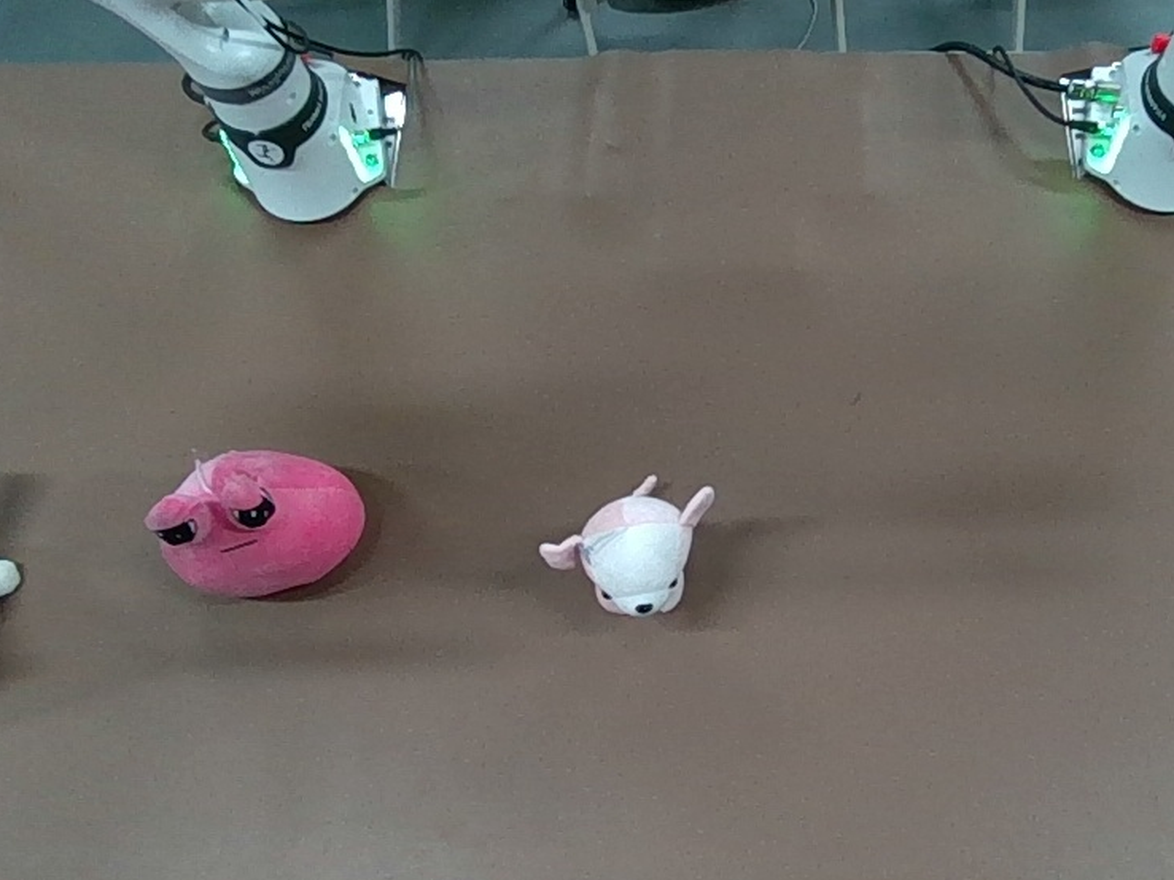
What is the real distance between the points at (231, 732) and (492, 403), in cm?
44.6
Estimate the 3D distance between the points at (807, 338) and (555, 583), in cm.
40.8
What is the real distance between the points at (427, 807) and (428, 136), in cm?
83.7
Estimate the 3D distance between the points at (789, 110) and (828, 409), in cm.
42.1
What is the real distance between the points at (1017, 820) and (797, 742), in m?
0.226
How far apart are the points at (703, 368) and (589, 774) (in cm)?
47.5
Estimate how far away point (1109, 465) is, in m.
1.153
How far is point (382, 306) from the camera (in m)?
1.251
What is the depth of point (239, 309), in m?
1.251
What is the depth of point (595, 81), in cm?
135.5
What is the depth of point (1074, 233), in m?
1.271
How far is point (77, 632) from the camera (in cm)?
111.6
